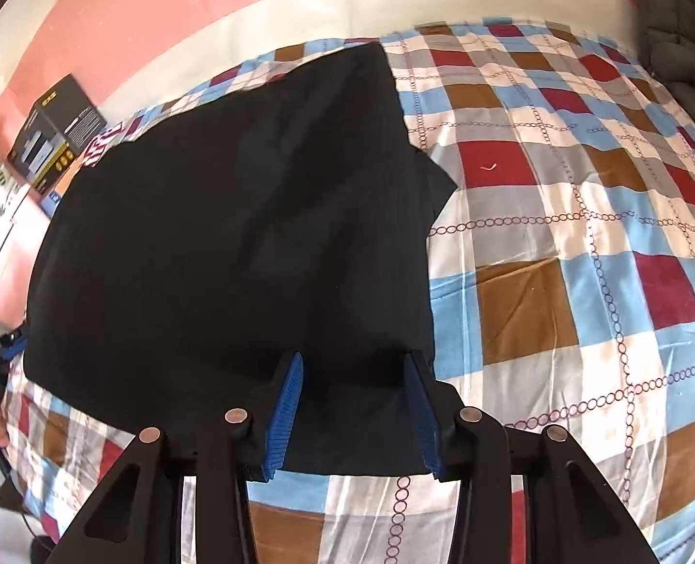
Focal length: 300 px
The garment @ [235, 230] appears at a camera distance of 15 cm.
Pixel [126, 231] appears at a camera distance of 16 cm.
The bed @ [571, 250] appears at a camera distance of 18 cm.
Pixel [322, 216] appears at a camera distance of 14 cm.
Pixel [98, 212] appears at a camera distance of 18 cm.
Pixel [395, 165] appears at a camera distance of 14 cm.
